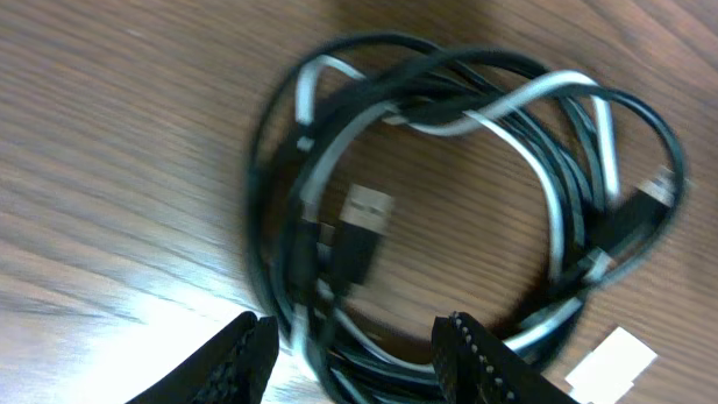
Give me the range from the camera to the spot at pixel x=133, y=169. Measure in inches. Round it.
approximately 5 in
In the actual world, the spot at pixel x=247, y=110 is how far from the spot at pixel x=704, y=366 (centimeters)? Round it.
approximately 26 cm
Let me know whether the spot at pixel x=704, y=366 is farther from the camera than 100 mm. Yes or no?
yes
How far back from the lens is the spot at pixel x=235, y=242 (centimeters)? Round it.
approximately 14 cm
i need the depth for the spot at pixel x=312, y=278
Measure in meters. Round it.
approximately 0.13 m
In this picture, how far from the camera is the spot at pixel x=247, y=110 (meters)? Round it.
approximately 0.14 m
